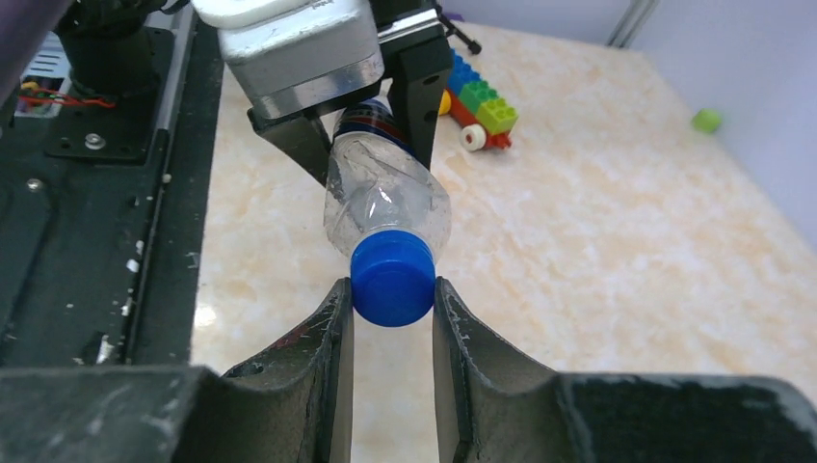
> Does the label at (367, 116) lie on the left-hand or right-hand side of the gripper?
left
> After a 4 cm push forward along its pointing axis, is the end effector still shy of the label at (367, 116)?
yes
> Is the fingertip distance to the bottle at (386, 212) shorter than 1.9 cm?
no
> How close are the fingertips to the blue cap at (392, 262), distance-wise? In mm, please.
about 17 mm
